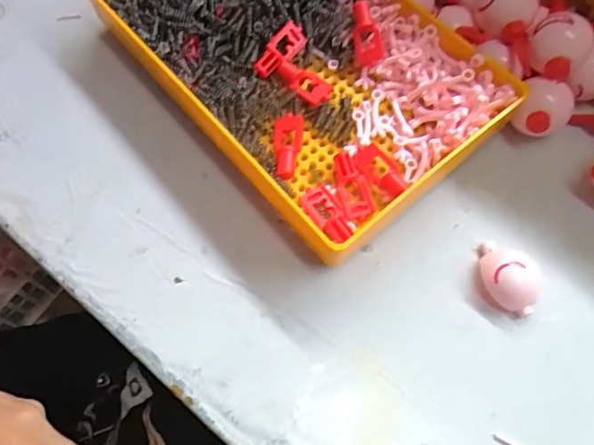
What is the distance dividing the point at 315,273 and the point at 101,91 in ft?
0.62

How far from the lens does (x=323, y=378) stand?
26.4 centimetres

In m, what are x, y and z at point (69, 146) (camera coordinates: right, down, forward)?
(-0.144, -0.048, 0.318)

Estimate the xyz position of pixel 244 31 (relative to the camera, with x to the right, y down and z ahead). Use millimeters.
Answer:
(-33, -119, 316)

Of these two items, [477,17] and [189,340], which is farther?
[477,17]

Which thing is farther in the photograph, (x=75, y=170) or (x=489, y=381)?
(x=75, y=170)

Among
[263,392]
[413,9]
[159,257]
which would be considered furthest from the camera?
[413,9]

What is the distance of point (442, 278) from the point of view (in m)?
0.28

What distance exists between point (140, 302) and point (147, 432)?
121 mm

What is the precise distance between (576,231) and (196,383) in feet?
0.74

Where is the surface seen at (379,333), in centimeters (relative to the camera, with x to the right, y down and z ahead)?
(4.2, 5.7, 27.2)

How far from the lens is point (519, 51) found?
302mm

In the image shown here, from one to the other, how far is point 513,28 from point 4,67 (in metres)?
0.33

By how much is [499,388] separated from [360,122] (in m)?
0.16

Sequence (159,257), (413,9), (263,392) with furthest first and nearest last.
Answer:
(413,9) → (159,257) → (263,392)

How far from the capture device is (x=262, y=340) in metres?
0.27

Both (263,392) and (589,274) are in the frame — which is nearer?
(263,392)

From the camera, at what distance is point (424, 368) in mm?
267

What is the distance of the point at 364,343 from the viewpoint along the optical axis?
0.27m

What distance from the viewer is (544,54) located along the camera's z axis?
0.974 feet

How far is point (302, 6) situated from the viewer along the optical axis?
0.32 metres

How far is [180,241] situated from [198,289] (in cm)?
3.1

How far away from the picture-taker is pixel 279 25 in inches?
12.48
